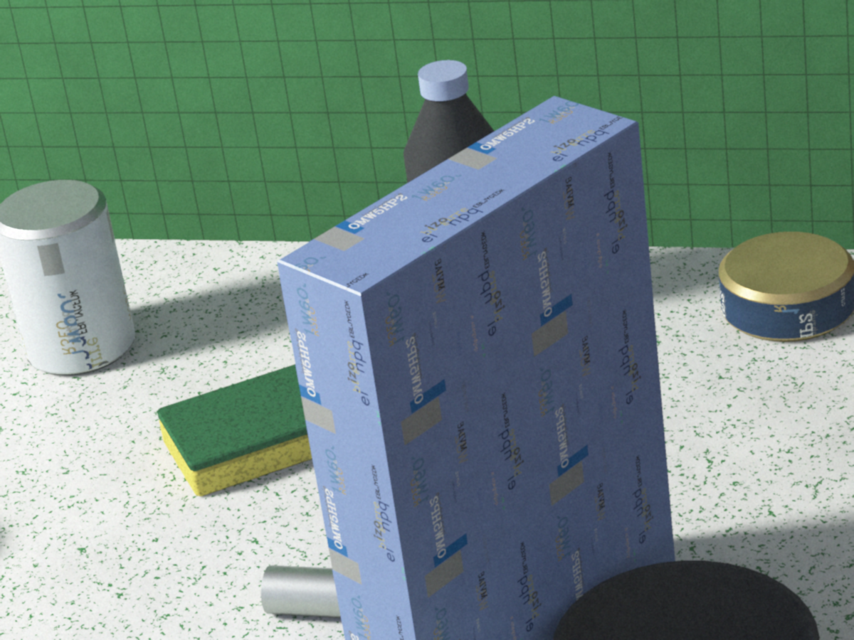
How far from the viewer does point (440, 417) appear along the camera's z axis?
109.8cm

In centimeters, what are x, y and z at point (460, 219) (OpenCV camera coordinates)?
(1.5, -4.6, 107.9)

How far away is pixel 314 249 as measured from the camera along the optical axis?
107.2cm

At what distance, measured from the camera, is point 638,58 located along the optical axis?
6.099 feet

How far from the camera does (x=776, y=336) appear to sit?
4.827ft

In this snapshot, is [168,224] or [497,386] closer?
[497,386]

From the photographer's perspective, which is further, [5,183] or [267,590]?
[5,183]

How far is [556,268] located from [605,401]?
0.094 metres

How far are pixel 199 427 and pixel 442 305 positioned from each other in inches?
15.33

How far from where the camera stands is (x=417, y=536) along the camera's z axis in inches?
43.76

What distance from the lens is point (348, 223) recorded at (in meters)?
1.088

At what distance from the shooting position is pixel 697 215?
1923 millimetres

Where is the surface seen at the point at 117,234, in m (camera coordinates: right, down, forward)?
(-0.271, -0.075, 2.069)

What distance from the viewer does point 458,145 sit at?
57.42 inches

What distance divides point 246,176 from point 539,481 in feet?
2.903

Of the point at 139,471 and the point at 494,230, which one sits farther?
the point at 139,471

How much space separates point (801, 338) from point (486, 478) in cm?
39.7
